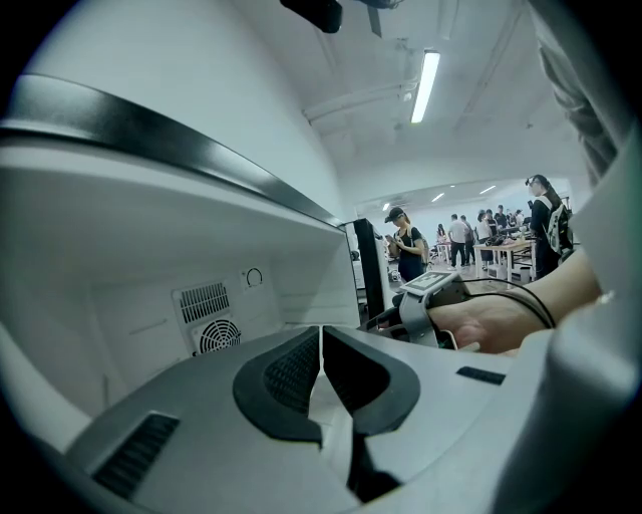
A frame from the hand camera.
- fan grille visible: yes
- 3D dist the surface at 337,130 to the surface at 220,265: 2.69 m
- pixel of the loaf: not found
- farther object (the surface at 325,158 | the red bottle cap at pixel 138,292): no red bottle cap visible
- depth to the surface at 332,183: 2.19 m
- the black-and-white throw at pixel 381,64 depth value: not found
